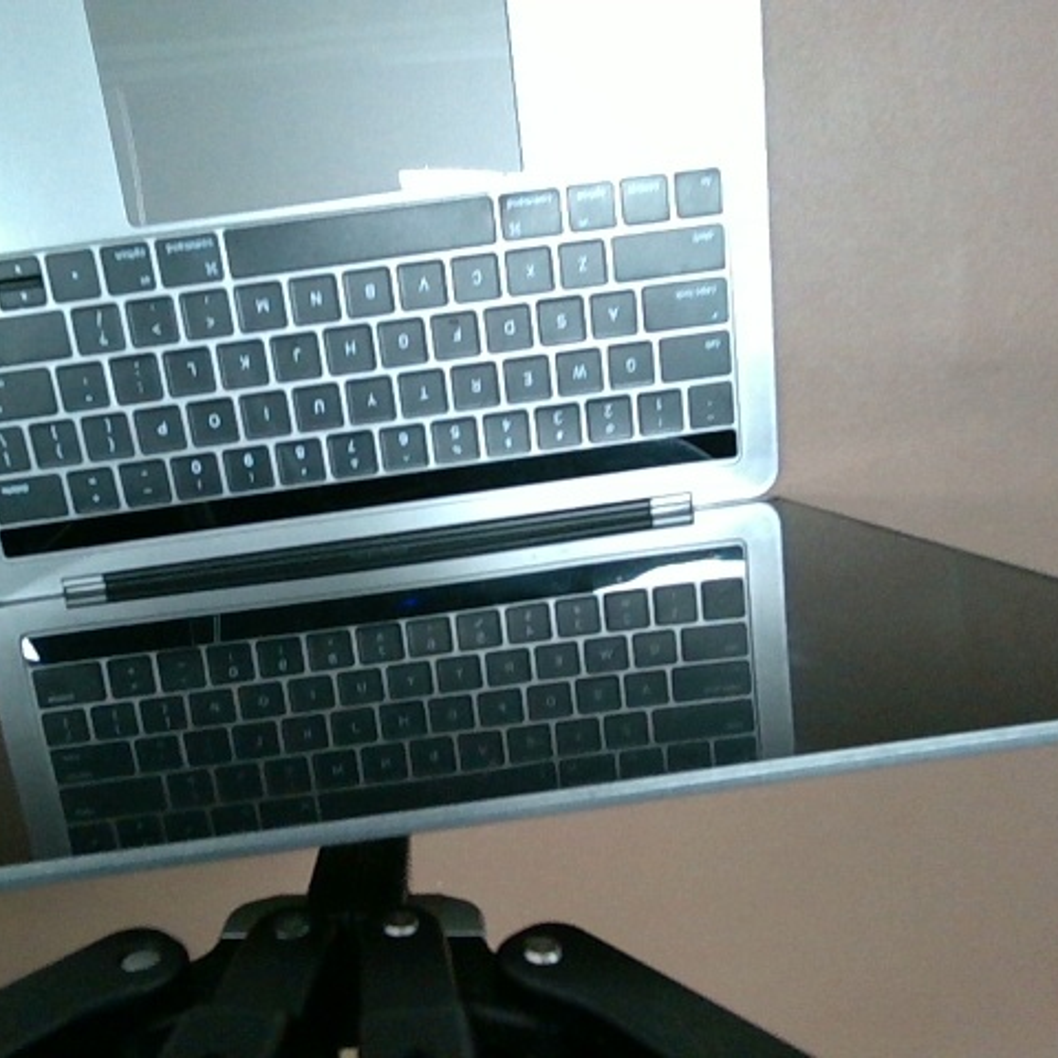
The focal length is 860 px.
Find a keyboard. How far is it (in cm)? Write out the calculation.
Pixel: (497, 688)
Edge pixels: (46, 747), (750, 655)
Size in the image = sqrt((750 - 46)^2 + (747 - 655)^2) = 710 px
Actual size ≈ 14.7 cm
Depth = focal length * actual size / size in the image = 860 * 14.7 / 710 = 17.8 cm
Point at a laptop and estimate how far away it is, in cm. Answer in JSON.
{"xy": [340, 329], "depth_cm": 29.9}
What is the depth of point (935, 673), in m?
0.149
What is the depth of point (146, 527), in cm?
31.2
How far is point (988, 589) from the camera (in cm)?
19.0
